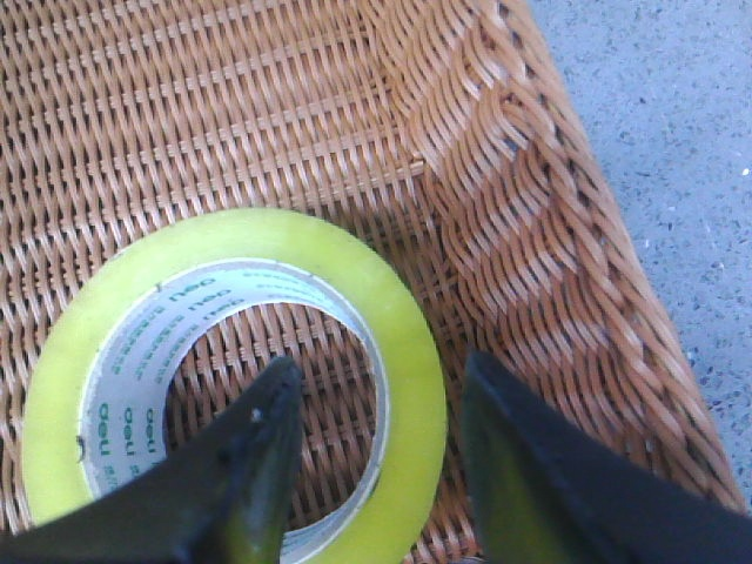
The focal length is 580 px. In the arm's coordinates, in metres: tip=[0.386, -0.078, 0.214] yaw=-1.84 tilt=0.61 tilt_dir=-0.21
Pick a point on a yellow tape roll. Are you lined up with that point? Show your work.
Yellow tape roll: pixel (115, 347)
Going straight down, the gripper lands at: (376, 419)
Offset right in the image ≈ -0.071 m
Offset up in the image ≈ 0.018 m
Image right, in the arm's axes = (cos(yaw), sin(yaw)) = (cos(-1.84), sin(-1.84)) = (-0.266, -0.964)
Image up, in the arm's axes = (-sin(yaw), cos(yaw)) = (0.964, -0.266)
Move = offset right * image right + offset up * image up = -0.071 * (-0.266, -0.964) + 0.018 * (0.964, -0.266) = (0.036, 0.064) m
Goal = tip + move = (0.386, -0.078) + (0.036, 0.064) = (0.422, -0.014) m
Distance to move = sqrt(0.036^2 + 0.064^2) = 0.073 m
Lined up (within 0.02 m)? 0.073 >= 0.02, so no
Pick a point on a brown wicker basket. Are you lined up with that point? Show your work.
Brown wicker basket: pixel (411, 122)
Going straight down, the gripper lands at: (376, 419)
Offset right in the image ≈ 0.010 m
Offset up in the image ≈ 0.109 m
Image right, in the arm's axes = (cos(yaw), sin(yaw)) = (cos(-1.84), sin(-1.84)) = (-0.266, -0.964)
Image up, in the arm's axes = (-sin(yaw), cos(yaw)) = (0.964, -0.266)
Move = offset right * image right + offset up * image up = 0.010 * (-0.266, -0.964) + 0.109 * (0.964, -0.266) = (0.102, -0.039) m
Goal = tip + move = (0.386, -0.078) + (0.102, -0.039) = (0.488, -0.117) m
Distance to move = sqrt(0.102^2 + (-0.039)^2) = 0.109 m
Lined up (within 0.02 m)? 0.109 >= 0.02, so no
